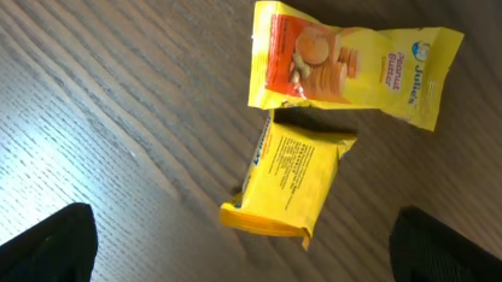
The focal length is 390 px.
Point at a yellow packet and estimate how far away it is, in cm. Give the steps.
Pixel: (325, 66)
Edge pixels: (252, 52), (443, 82)
Span in the image = √((443 − 252)² + (82 − 52)²) = 193 px
Real span ≈ 11.9 cm
Distance = focal length × real span ÷ span in the image = 390 × 11.9 ÷ 193 = 24.0 cm
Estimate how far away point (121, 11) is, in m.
0.243
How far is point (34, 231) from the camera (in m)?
0.075
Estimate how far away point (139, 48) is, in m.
0.246
